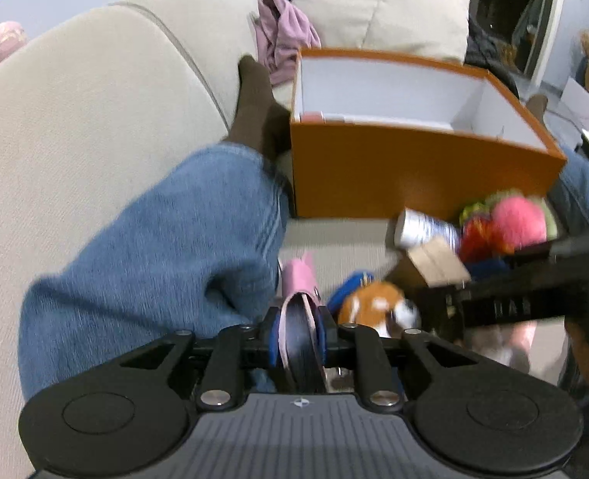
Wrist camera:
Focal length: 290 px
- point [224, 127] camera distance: 38.3 centimetres
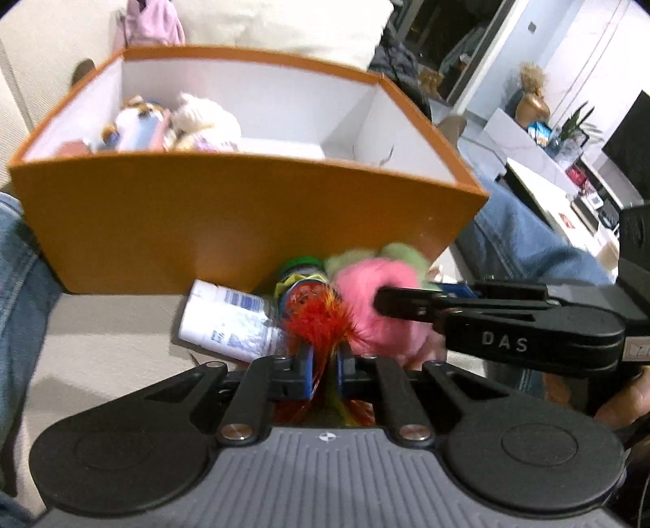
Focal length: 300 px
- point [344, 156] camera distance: 36.5 centimetres
